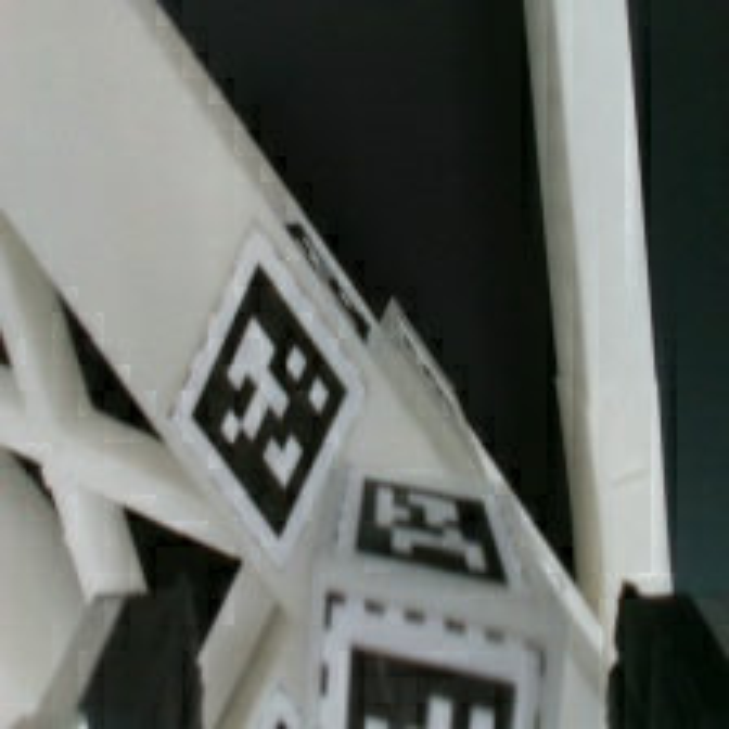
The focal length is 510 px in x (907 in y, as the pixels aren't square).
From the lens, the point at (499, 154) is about 7 in away.
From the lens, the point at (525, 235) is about 7 in away.
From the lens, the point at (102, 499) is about 4 in away.
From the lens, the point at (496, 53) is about 7 in away.
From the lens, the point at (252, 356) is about 4 in away.
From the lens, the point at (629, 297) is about 6 in away.
